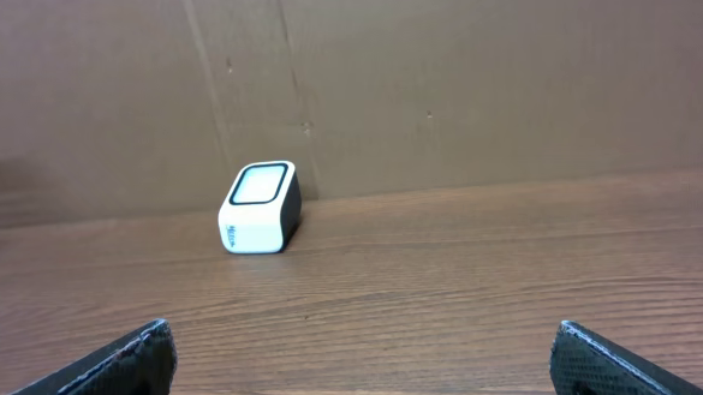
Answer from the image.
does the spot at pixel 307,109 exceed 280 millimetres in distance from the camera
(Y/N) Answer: Y.
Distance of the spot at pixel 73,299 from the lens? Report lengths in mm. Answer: 494 millimetres.
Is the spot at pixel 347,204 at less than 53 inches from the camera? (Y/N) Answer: Y.
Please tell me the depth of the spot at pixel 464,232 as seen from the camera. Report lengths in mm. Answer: 490 millimetres.
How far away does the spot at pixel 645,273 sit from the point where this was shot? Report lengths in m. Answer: 0.368 metres.
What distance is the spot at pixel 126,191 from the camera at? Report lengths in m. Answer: 0.719 metres.
